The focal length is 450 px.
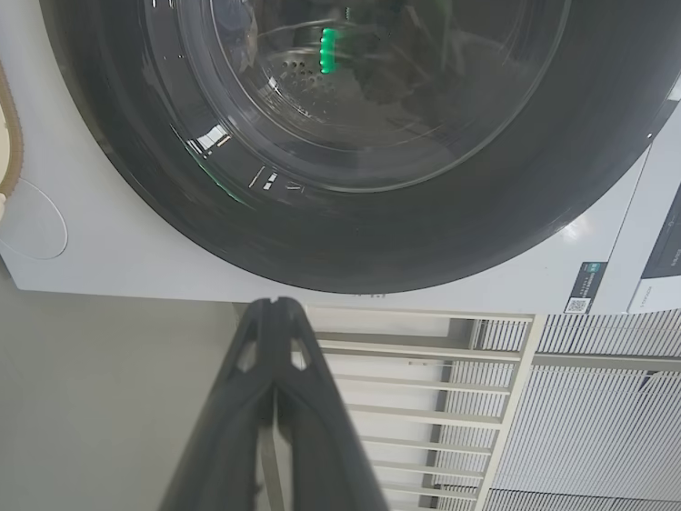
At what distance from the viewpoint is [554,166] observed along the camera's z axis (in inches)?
14.04

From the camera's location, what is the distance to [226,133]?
375 mm

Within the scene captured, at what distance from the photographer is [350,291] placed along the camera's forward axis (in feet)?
1.371

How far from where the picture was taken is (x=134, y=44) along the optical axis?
0.314m

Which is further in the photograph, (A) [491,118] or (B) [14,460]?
(B) [14,460]

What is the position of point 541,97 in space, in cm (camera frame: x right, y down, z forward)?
(15.3, -12.1, 35.1)

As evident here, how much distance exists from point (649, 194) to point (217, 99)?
1.244 feet

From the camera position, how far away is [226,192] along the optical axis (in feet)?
1.241

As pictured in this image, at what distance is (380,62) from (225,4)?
0.455 ft

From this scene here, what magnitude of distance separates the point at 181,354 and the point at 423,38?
37.63 inches

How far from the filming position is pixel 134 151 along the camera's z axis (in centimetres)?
34.5

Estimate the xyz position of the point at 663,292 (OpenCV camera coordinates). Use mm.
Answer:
(316, 36, 470)

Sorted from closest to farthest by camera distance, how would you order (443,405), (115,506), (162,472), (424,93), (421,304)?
(424,93) → (421,304) → (115,506) → (162,472) → (443,405)

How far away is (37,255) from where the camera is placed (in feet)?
1.540

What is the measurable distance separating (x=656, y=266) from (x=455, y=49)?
0.285m

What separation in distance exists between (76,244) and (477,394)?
1.675m

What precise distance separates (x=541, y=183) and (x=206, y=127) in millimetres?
274

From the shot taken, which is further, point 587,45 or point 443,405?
point 443,405

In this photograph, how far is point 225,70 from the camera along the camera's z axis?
1.219 feet

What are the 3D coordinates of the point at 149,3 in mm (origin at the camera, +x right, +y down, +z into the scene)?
(-143, -191, 309)

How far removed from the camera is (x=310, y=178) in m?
0.396

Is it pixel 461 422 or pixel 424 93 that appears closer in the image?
pixel 424 93

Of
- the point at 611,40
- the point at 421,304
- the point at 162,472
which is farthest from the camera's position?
the point at 162,472
